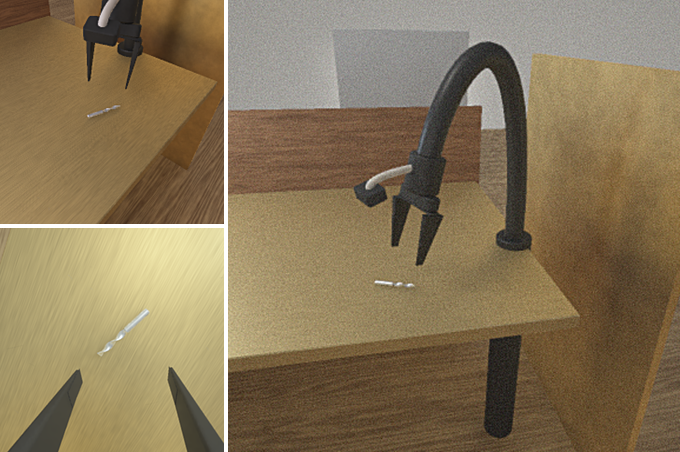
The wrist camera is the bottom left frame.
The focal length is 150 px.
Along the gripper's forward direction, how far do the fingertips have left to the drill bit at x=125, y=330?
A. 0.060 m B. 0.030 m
A.
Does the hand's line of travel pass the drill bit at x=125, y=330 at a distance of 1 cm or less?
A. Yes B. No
B.
